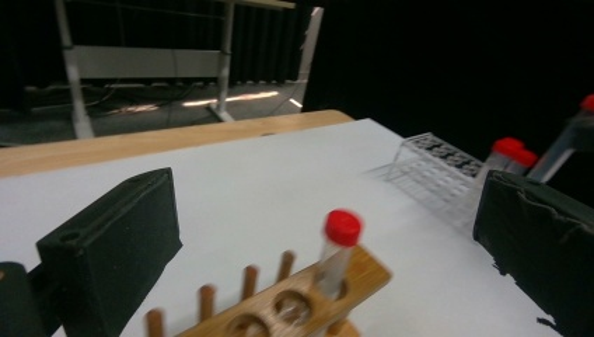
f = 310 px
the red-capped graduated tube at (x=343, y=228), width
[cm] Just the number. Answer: 1.6
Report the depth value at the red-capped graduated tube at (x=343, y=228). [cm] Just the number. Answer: 16.2
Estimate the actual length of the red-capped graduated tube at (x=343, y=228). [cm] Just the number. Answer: 5.1
